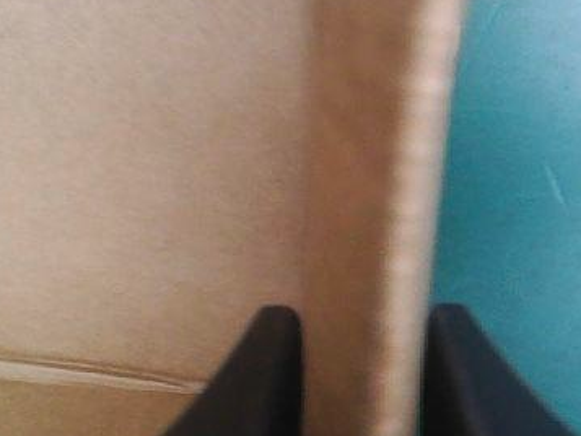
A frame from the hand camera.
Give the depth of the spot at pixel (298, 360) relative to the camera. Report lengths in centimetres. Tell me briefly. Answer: Around 10.8 cm.
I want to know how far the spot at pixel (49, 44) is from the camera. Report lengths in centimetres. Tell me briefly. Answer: Looks like 16.4 cm.
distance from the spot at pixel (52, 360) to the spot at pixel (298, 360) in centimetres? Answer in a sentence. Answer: They're about 9.6 cm apart.
